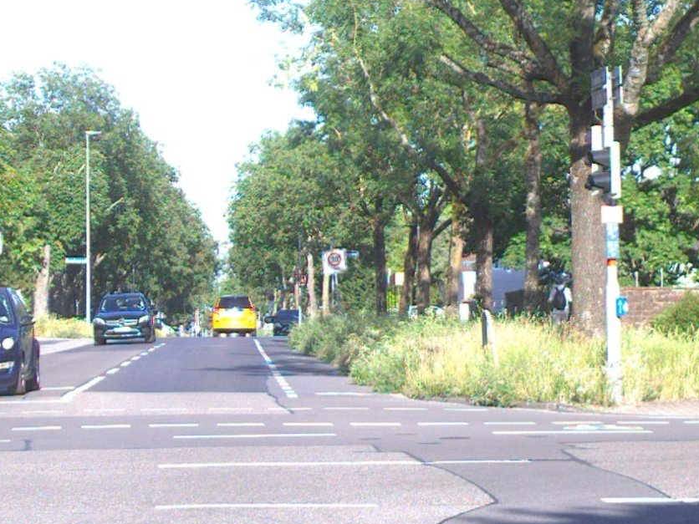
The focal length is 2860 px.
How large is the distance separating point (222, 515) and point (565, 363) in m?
16.2

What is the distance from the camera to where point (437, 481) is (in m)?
20.6

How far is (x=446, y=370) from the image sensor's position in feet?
120

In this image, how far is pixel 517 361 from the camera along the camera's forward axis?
3483 cm

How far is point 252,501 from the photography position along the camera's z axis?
19071 mm

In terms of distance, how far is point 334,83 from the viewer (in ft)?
241

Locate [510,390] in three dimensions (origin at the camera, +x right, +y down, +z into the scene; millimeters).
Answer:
(1899, 1510, 33793)

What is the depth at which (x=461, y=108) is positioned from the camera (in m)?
65.7

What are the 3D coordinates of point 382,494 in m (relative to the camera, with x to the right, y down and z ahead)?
(0.23, 1.59, 19.71)

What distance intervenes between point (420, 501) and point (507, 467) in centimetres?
322

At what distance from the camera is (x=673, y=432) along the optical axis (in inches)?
1070

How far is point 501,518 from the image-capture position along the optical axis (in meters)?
17.6

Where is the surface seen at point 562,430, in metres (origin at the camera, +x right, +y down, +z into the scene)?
(2.00, 1.58, 26.98)

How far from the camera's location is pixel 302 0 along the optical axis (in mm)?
56965
